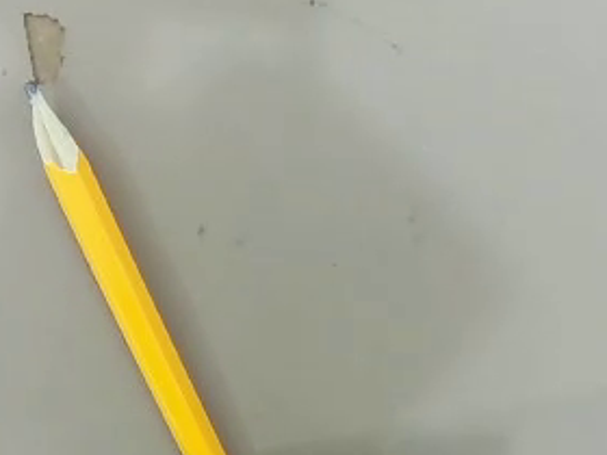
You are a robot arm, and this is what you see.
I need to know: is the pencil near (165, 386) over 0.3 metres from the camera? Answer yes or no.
no
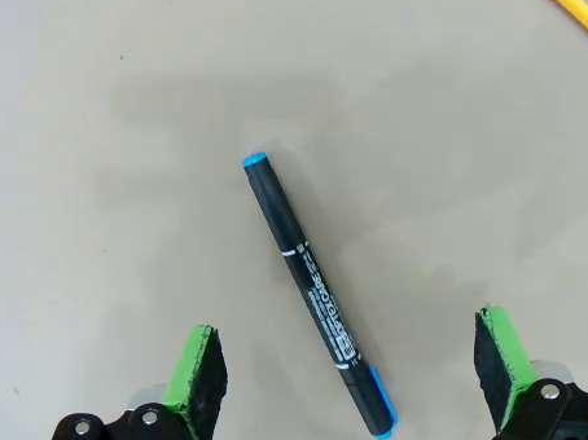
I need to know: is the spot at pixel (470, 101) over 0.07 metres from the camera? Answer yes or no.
yes
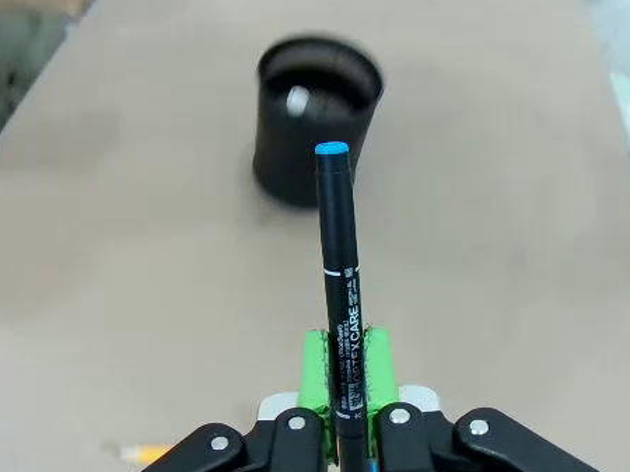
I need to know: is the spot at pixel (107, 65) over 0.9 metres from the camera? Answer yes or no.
no
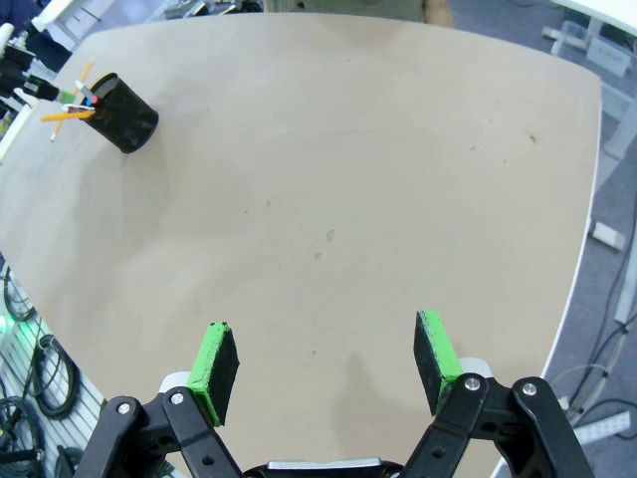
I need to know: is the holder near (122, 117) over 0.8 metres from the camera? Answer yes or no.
no
